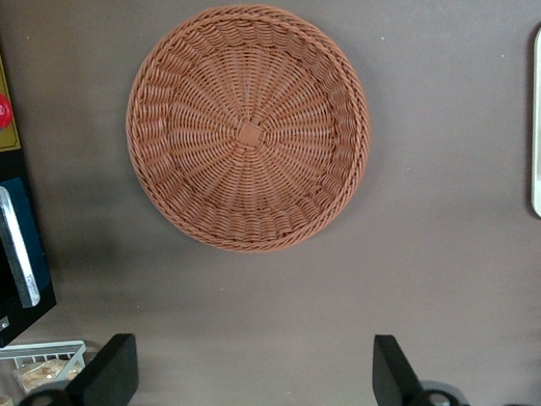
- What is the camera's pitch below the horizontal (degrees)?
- About 74°
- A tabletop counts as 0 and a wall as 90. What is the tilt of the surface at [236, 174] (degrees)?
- About 0°
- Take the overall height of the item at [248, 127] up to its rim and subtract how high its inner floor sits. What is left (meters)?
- About 0.044 meters
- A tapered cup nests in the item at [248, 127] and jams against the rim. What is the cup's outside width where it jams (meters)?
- About 0.276 meters
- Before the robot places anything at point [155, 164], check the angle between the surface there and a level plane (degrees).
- About 51°
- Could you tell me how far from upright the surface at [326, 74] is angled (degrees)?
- About 29°
